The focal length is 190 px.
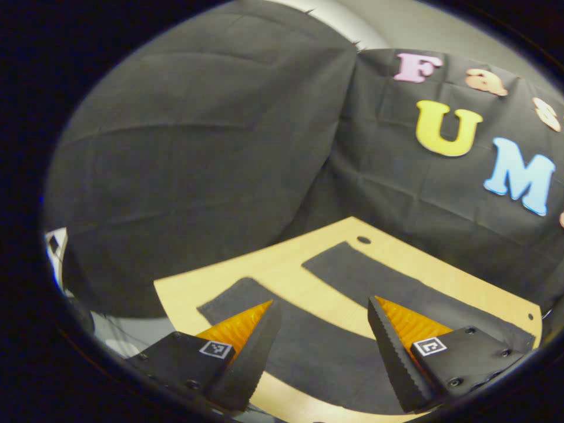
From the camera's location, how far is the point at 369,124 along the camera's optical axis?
3.467 ft

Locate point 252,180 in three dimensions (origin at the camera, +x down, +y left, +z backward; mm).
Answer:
(-217, 187, -1127)

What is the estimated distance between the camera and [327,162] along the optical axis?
143.4 cm

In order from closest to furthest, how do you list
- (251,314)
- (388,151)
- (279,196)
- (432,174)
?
(251,314) → (432,174) → (388,151) → (279,196)

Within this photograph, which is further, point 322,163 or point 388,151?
point 322,163

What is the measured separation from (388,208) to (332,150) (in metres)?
0.700

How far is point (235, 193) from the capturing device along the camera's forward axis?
43.17 inches

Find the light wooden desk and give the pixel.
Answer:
(283, 277)

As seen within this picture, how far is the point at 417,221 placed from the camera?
839 millimetres

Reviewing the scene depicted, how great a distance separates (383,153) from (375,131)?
0.648ft

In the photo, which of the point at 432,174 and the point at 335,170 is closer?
the point at 432,174

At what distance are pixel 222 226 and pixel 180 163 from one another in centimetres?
50.0

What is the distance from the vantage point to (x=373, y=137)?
1.047 metres

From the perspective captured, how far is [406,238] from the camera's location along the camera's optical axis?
89.8cm

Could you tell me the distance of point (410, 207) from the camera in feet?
2.867

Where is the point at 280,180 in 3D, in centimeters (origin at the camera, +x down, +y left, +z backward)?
(-23.7, 1.4, -125.2)

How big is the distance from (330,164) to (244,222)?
2.728 feet

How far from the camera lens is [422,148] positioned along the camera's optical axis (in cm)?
77.3
